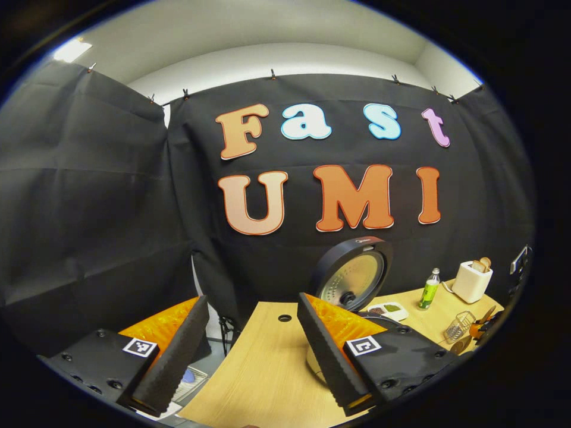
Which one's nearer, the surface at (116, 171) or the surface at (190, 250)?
The surface at (116, 171)

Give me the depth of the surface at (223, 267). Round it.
40 inches

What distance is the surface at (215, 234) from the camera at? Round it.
38 inches

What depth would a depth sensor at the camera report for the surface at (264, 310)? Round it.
30 inches

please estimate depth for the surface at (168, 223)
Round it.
31 inches

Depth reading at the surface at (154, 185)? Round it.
29 inches

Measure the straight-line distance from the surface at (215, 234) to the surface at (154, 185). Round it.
17 inches

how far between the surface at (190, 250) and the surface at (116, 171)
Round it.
24 inches

